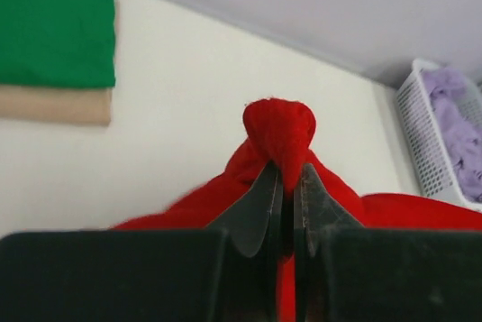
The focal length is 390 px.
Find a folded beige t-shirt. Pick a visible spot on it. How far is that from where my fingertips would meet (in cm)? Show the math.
Where the fingertips would meet: pixel (285, 168), depth: about 14.9 cm
Folded beige t-shirt: pixel (11, 102), depth: about 42.9 cm
Ahead = object depth - fingertip depth = 42.9 - 14.9 = 28.0 cm
Right of the fingertips: about -31.2 cm
Down from the fingertips: about -3.9 cm
Distance = sqrt(ahead^2 + right^2 + down^2) = sqrt(28.0^2 + (-31.2)^2 + (-3.9)^2) = 42.1 cm
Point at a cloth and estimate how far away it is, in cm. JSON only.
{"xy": [279, 131], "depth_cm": 14.4}
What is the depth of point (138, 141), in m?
0.519
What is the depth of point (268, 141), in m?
0.146
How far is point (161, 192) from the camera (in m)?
0.504
